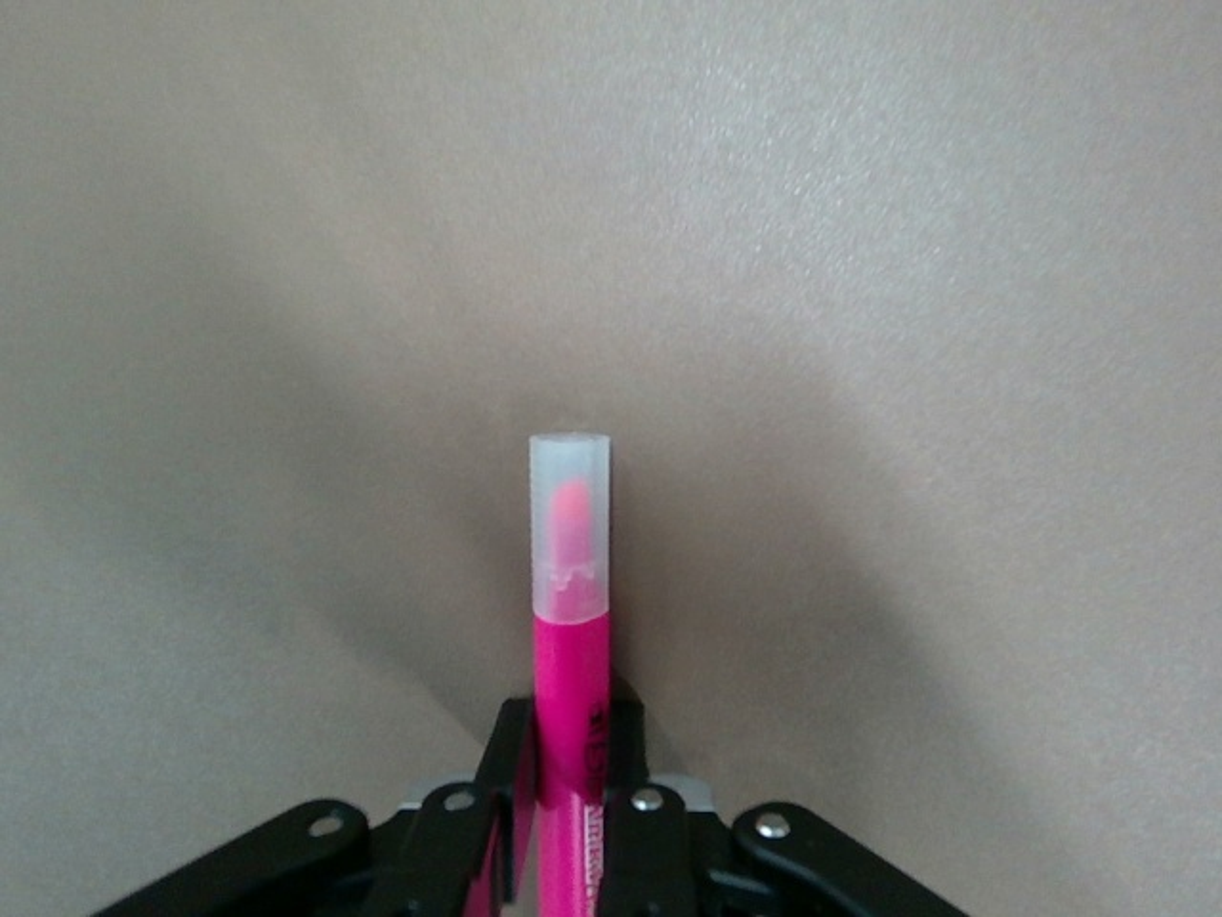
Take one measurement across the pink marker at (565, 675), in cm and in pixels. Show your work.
Physical size ≈ 1.4 cm
Endpoints: (535, 675), (607, 675)
Size in pixels = 607 - 535 = 72 px
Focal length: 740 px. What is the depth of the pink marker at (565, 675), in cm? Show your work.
Depth = focal length * physical size / size in pixels = 740 * 1.4 / 72 = 14.4 cm
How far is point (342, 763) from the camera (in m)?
0.169
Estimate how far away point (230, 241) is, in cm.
15.2
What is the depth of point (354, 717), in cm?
16.6
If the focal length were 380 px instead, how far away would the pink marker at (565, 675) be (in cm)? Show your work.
Depth = focal length * physical size / size in pixels = 380 * 1.4 / 72 = 7.4 cm
